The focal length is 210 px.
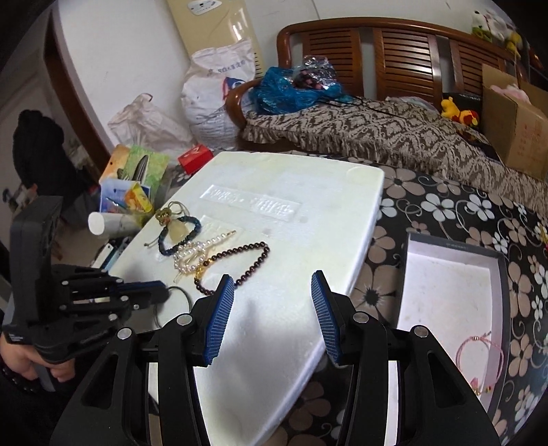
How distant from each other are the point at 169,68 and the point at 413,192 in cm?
157.0

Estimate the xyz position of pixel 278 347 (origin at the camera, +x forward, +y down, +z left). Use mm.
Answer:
(137, 88, -3)

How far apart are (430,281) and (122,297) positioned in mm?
338

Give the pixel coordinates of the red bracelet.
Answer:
(236, 264)

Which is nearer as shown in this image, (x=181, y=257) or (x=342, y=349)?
(x=342, y=349)

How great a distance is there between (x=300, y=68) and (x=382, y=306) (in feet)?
4.198

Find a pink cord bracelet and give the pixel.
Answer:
[480,353]

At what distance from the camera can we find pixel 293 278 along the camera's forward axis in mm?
172

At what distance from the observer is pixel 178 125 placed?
1014 mm

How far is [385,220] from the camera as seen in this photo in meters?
0.297

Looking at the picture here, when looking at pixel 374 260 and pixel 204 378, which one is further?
pixel 374 260

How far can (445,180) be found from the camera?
0.311 meters

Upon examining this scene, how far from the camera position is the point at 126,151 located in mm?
452

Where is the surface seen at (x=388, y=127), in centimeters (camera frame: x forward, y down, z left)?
(67.8, -39.4, -45.1)

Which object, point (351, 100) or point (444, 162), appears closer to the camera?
point (444, 162)

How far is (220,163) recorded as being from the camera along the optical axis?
0.342m

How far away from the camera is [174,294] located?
0.185 m

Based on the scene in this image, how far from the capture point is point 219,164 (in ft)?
1.121

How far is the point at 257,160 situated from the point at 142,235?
0.682 feet
